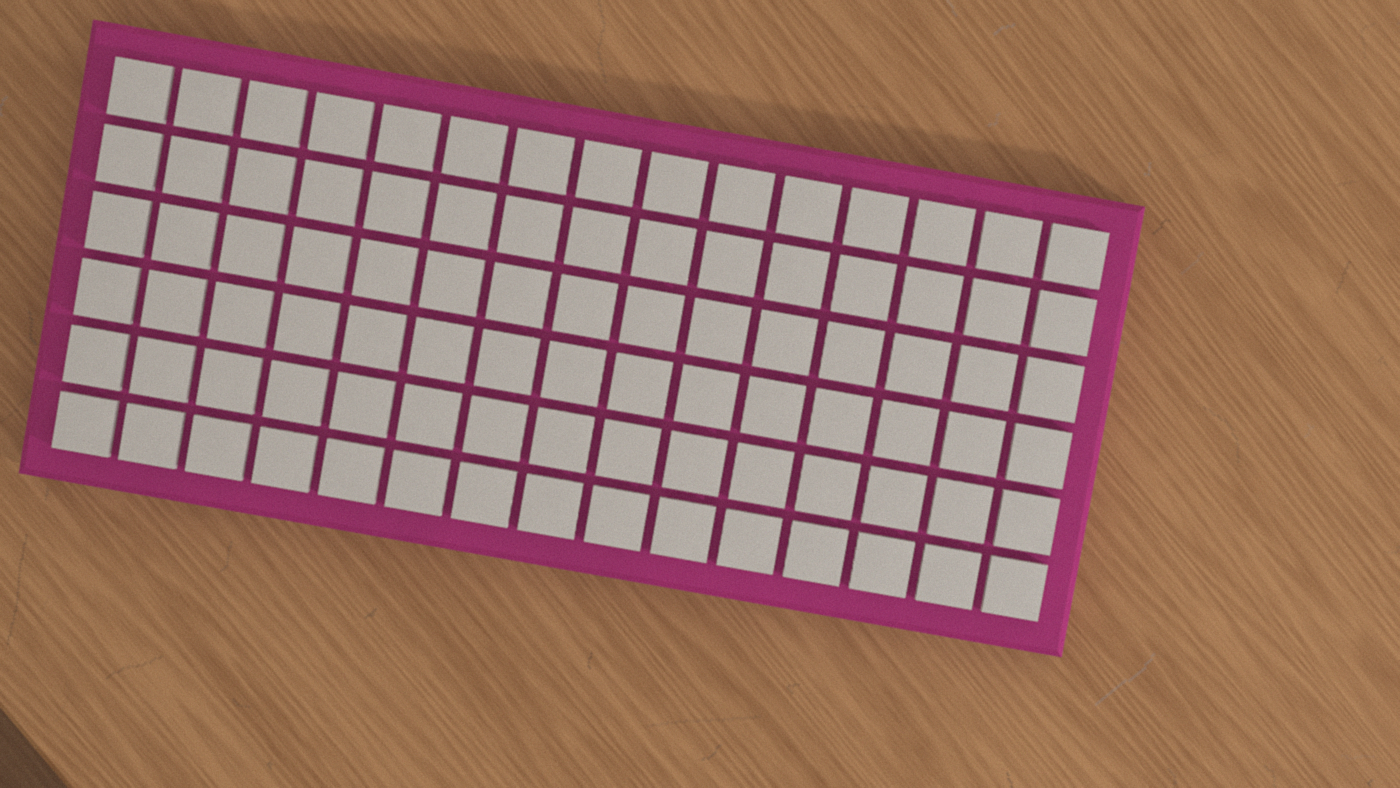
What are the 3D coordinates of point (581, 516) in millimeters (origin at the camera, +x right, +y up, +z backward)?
(-34, -35, -595)

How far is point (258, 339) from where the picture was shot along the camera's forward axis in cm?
59.0

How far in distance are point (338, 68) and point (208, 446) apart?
0.368ft

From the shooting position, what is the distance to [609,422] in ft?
1.940

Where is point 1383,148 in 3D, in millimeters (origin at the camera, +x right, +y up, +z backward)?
(197, 71, -605)

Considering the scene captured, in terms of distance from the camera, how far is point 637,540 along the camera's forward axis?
59.3cm

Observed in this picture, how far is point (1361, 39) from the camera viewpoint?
604 mm

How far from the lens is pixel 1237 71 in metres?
0.604

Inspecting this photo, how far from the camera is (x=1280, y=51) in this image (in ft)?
1.981

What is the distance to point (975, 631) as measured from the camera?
0.597m

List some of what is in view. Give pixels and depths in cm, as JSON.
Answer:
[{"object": "keyboard", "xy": [579, 338], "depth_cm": 59.3}]

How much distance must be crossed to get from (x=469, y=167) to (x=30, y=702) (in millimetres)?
202

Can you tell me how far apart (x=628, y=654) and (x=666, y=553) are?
3.8cm

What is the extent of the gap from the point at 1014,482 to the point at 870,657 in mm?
67

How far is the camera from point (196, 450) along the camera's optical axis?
592mm
